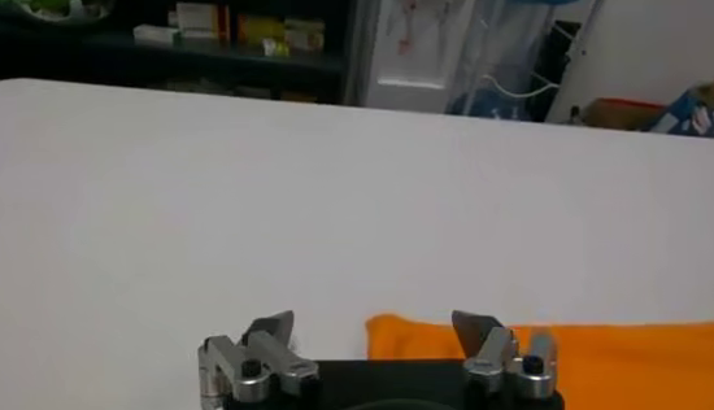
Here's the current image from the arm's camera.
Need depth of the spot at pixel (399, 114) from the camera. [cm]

Approximately 47.1 centimetres.

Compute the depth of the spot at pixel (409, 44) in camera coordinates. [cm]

That's 141.3 centimetres.

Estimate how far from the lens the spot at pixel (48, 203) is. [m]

Estimated at 0.288 metres.

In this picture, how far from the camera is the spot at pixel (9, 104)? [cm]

It's about 37.6 centimetres away.

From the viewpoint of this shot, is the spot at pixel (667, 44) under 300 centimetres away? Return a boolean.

True

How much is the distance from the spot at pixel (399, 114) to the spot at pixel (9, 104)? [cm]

~36.6 centimetres

